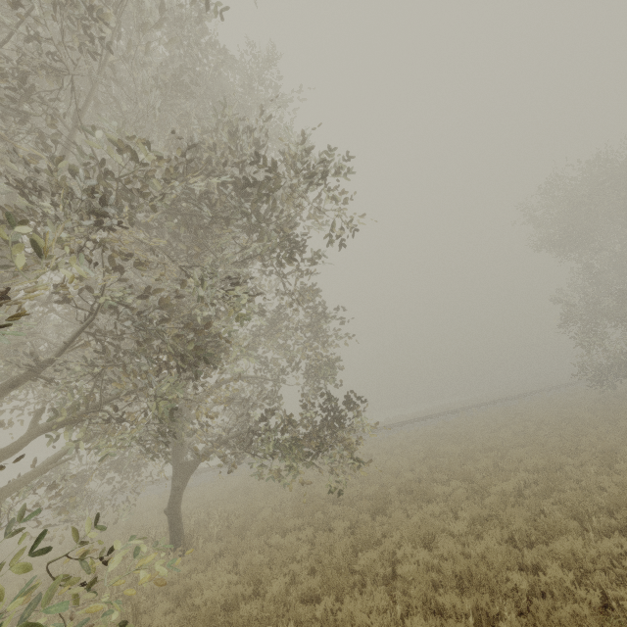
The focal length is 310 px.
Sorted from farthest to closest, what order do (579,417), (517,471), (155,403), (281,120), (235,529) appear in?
(579,417)
(281,120)
(517,471)
(235,529)
(155,403)

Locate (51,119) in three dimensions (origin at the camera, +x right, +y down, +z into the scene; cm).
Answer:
(-381, -283, 455)

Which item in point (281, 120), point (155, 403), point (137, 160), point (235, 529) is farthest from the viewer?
point (281, 120)

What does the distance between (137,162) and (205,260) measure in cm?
271

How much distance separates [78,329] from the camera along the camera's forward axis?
5289mm

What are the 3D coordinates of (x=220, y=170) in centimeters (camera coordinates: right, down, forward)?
(-156, -239, 527)

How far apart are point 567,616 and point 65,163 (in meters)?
9.30

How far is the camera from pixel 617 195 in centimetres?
1950

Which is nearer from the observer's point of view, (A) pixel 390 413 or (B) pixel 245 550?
(B) pixel 245 550

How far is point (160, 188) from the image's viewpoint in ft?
14.5

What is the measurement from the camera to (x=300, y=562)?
7.38 metres

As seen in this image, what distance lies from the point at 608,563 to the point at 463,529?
2.78 m

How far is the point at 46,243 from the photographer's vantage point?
2760mm

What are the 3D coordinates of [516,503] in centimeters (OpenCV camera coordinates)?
(590, 550, 909)

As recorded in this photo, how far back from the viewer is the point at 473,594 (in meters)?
5.30

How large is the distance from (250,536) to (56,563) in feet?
21.5

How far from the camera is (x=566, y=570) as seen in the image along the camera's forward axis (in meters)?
5.16

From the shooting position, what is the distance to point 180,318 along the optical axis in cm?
712

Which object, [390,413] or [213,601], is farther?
[390,413]

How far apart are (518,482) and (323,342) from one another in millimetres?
8100

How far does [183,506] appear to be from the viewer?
14.4 m

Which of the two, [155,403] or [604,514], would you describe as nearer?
[155,403]

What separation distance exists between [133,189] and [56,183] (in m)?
0.79
